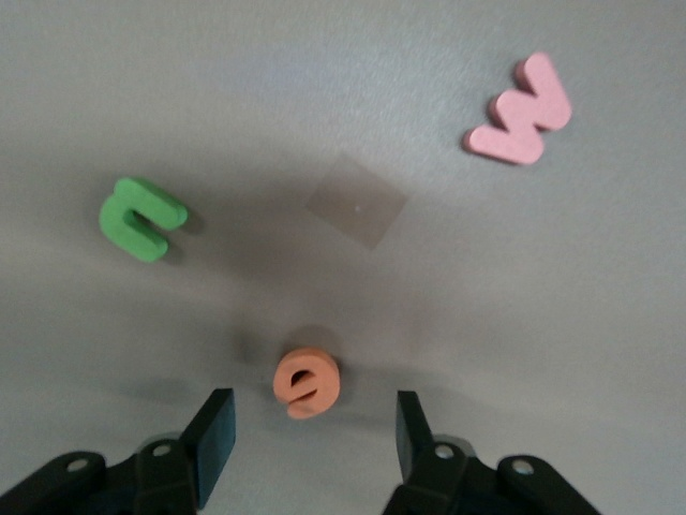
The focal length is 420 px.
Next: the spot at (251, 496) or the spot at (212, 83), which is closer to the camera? the spot at (212, 83)
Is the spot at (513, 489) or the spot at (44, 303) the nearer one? the spot at (513, 489)
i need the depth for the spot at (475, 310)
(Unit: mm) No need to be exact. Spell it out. one hundred sixty-two millimetres
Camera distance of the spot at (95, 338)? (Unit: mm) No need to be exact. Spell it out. one hundred sixty-one millimetres
